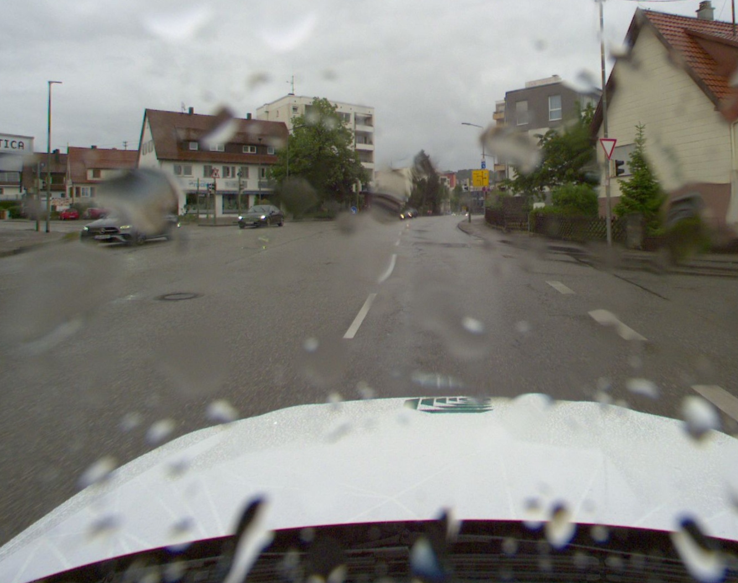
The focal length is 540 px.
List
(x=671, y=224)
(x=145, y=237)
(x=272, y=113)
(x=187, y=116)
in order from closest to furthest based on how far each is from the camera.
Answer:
(x=671, y=224)
(x=145, y=237)
(x=187, y=116)
(x=272, y=113)

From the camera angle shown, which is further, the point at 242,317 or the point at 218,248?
the point at 218,248

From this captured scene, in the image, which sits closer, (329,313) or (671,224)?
(329,313)

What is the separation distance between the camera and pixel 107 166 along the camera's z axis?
7960cm

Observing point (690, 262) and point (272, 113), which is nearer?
point (690, 262)

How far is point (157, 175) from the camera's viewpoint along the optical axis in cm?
6104

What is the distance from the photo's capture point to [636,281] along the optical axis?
30.8 feet

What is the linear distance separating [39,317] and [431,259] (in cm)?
872

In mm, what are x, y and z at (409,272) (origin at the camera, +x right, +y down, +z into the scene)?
(902, -422, 11487)

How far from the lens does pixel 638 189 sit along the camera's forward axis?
16270 millimetres

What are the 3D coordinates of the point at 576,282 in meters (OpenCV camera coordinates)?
(3.86, -0.14, 9.63)

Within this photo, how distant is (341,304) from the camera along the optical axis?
27.0 feet

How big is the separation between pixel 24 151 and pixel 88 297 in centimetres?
1696

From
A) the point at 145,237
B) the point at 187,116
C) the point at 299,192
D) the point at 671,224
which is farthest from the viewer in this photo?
the point at 187,116

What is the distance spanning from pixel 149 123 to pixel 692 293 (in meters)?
65.4

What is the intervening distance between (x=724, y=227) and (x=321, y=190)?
158 feet

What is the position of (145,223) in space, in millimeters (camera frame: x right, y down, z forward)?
(-7968, -2565, 20635)

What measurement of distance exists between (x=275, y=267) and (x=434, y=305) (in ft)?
18.8

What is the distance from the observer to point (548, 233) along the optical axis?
19946mm

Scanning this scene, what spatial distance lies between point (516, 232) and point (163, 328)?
20.1m

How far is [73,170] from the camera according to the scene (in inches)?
3086

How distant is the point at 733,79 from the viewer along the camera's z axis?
651 inches

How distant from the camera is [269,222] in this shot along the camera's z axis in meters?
34.9
